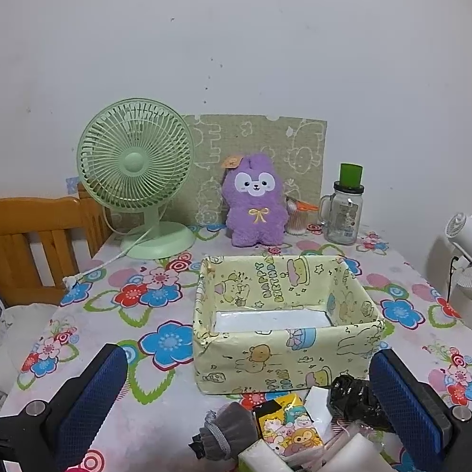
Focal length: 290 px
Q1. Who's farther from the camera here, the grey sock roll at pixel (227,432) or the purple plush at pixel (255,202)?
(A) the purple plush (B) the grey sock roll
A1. A

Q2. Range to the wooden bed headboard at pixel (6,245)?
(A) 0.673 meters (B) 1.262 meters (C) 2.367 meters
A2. A

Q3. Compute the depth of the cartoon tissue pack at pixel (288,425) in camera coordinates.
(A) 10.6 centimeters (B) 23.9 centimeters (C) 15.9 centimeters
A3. B

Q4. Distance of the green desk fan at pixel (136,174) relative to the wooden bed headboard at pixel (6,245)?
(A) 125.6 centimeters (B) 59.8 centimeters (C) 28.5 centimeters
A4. B

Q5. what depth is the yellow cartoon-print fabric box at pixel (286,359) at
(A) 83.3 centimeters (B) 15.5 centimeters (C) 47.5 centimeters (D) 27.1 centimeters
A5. D

